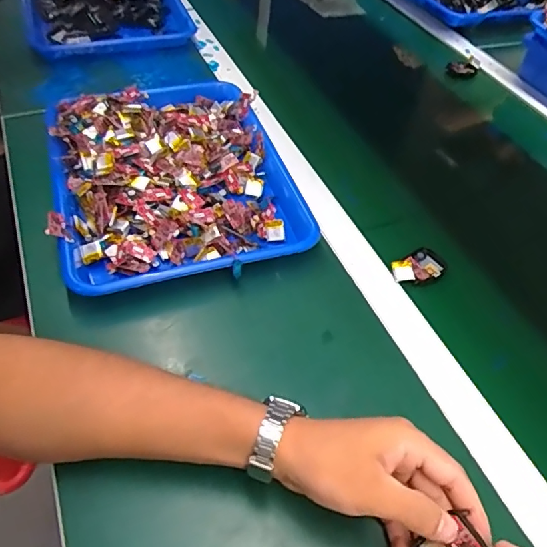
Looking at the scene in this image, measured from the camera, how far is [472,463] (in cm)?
39.7

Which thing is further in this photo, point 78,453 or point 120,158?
point 120,158

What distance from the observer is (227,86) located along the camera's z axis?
696 millimetres

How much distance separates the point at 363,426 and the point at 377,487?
39 millimetres

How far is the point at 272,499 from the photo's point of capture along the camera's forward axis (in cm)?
36.6

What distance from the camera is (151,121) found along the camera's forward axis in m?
0.586

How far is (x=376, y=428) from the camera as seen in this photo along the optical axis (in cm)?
33.0

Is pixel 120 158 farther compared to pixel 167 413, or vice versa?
pixel 120 158

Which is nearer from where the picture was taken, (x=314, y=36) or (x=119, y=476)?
(x=119, y=476)

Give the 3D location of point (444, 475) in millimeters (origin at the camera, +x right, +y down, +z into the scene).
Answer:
(108, 127, 321)

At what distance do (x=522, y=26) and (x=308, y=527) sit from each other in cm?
92.7

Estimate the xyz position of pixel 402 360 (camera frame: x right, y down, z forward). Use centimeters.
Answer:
(11.0, 7.4, 43.7)

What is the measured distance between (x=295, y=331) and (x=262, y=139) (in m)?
0.243

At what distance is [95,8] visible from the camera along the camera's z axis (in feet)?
2.669

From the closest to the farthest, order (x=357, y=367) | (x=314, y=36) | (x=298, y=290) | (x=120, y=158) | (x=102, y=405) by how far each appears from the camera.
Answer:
(x=102, y=405), (x=357, y=367), (x=298, y=290), (x=120, y=158), (x=314, y=36)

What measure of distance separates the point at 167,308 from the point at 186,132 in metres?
0.219

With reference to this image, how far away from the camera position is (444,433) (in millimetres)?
409

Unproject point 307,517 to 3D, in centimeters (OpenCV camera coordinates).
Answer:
(2.4, 17.2, 36.3)

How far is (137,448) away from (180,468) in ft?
0.122

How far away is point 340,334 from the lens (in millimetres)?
462

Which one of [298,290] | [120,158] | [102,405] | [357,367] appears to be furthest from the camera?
[120,158]

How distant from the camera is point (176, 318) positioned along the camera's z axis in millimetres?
477

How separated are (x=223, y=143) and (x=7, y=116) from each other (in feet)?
0.951
